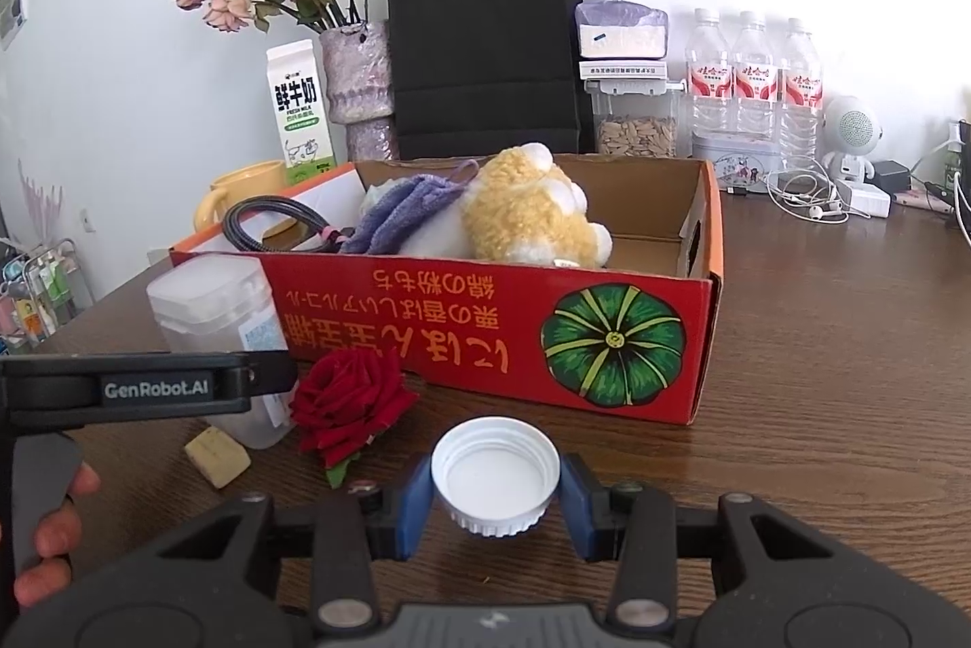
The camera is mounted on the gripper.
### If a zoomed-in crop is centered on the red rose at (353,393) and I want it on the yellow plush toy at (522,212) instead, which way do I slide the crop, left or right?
right

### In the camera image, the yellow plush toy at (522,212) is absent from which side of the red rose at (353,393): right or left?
left

